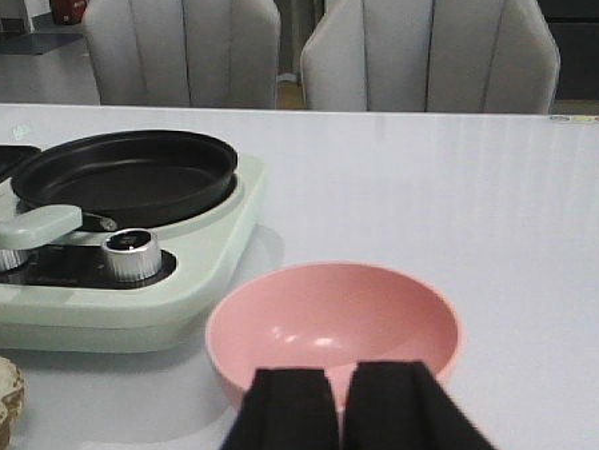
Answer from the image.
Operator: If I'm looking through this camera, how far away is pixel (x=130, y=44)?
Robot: approx. 170.2 centimeters
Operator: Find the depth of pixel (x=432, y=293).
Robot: approx. 36.9 centimeters
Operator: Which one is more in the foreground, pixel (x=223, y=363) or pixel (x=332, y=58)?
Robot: pixel (x=223, y=363)
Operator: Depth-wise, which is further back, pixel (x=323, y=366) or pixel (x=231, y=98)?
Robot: pixel (x=231, y=98)
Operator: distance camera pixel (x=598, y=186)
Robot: approx. 63.9 centimeters
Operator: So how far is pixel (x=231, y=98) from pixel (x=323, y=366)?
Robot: approx. 147.9 centimeters
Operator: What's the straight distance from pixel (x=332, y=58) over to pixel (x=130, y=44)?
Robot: approx. 67.8 centimeters
